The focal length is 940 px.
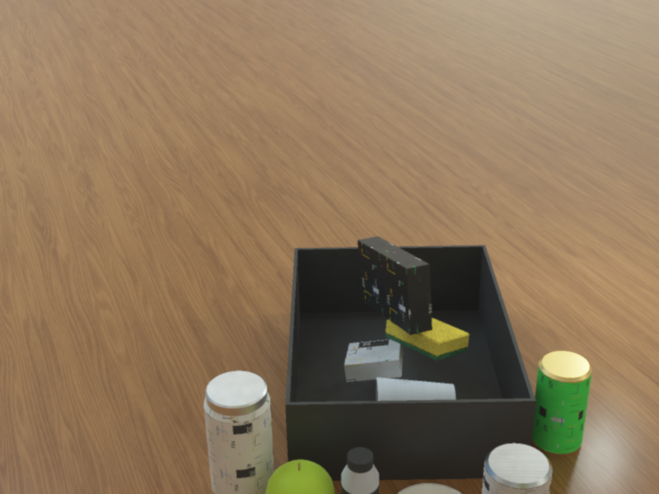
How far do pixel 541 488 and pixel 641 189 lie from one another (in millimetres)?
1076

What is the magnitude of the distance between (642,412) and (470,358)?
254mm

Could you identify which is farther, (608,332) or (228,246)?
(228,246)

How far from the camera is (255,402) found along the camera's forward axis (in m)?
1.083

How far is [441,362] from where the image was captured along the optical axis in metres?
1.400

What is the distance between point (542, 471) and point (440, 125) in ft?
4.483

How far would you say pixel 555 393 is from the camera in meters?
1.174

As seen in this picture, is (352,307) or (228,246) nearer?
(352,307)

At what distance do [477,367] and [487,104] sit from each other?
117.9 centimetres

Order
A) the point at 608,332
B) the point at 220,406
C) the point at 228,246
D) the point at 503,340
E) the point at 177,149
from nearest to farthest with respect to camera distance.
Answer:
the point at 220,406 → the point at 503,340 → the point at 608,332 → the point at 228,246 → the point at 177,149

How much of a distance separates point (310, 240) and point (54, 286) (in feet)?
1.528

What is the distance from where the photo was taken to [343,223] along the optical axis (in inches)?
71.73

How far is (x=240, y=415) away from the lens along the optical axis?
108.0cm

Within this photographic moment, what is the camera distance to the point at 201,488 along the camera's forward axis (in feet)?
3.850

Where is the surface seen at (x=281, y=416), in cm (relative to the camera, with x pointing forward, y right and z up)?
(129.9, -6.7, -23.4)

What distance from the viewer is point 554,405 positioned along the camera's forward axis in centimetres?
118.2

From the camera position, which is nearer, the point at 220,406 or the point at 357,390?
the point at 220,406

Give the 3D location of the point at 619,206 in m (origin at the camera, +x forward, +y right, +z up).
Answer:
(1.871, 0.577, 0.081)

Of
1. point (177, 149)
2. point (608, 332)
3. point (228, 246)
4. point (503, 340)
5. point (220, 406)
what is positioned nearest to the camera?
point (220, 406)

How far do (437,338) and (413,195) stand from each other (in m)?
0.696

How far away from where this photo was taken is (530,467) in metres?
1.037

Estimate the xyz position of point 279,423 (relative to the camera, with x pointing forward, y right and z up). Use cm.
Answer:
(128.4, -6.8, -24.1)

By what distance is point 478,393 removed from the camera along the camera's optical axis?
133.3 cm
